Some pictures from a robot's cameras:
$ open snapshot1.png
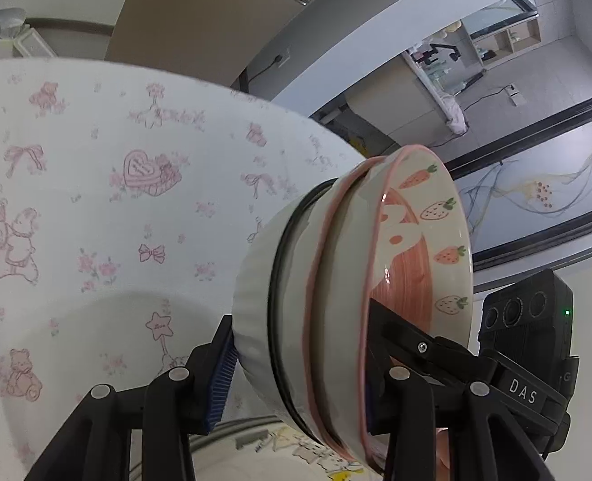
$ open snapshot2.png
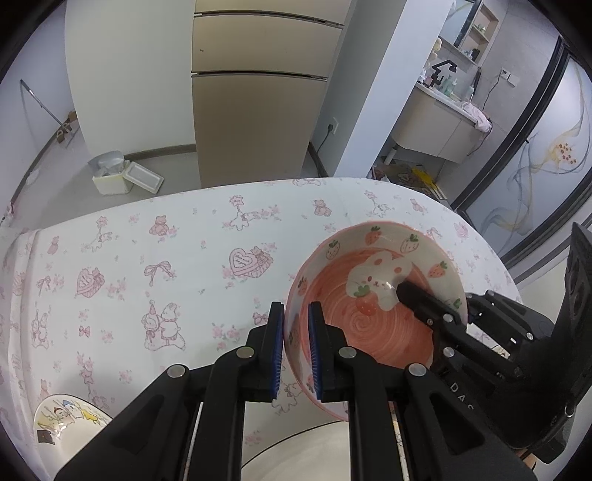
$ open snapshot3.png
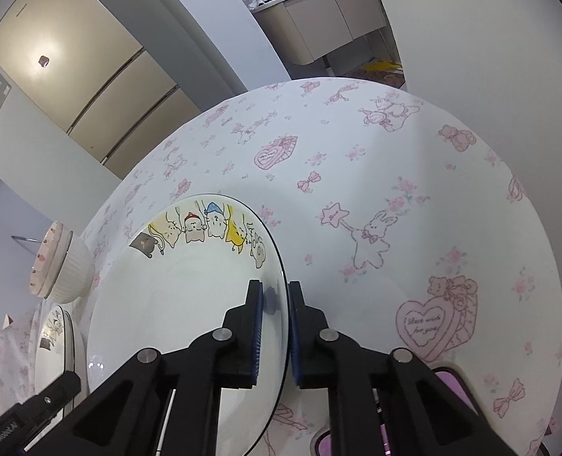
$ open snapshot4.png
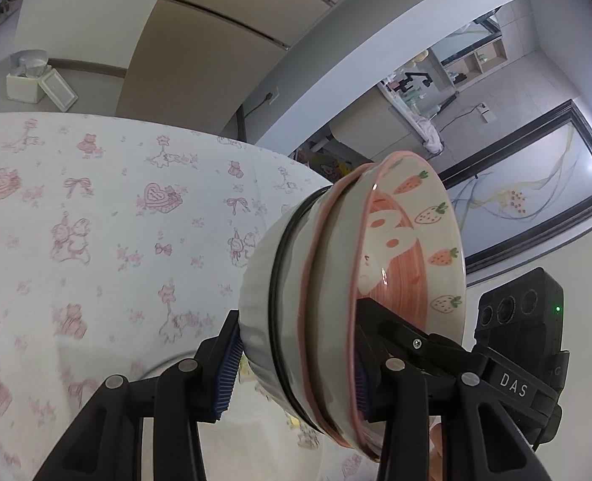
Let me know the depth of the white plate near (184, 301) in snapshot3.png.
0.164 m
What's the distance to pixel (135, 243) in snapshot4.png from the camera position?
0.222 m
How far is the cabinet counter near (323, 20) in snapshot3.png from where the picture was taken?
0.932 m
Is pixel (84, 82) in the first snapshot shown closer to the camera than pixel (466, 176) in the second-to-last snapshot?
no
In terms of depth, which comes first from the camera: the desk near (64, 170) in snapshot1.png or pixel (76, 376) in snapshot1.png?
pixel (76, 376) in snapshot1.png
